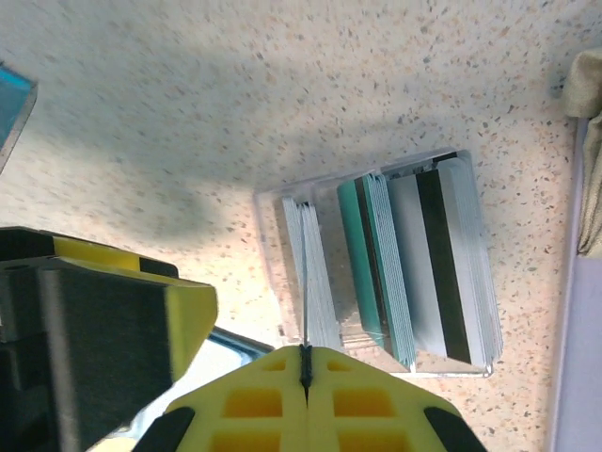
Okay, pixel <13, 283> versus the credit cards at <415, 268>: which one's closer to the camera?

Pixel <13, 283>, by the look of it.

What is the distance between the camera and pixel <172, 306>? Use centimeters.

About 12.6 cm.

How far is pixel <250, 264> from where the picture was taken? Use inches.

Its depth is about 9.8 in.

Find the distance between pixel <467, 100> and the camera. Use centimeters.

Somewhere near 21.2 cm.

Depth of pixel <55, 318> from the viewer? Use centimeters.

Looks like 10.5 cm.

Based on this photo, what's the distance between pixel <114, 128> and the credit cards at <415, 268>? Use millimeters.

About 226 mm apart.

